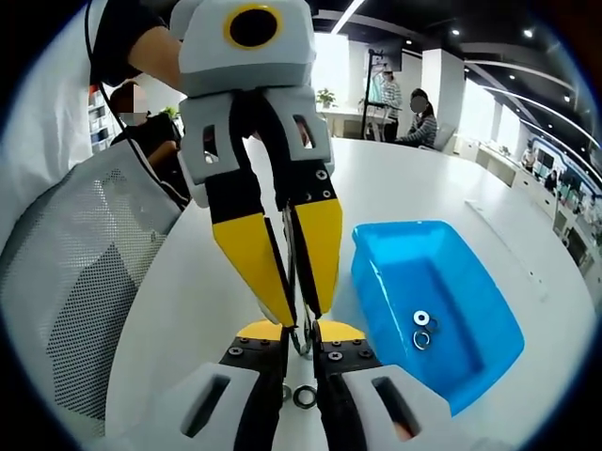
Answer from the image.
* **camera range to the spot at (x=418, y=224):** 0.177 metres
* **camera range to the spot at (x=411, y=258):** 0.197 metres
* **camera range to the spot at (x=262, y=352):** 0.070 metres
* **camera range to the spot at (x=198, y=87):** 0.076 metres
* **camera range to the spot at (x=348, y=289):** 0.178 metres
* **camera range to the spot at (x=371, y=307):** 0.141 metres
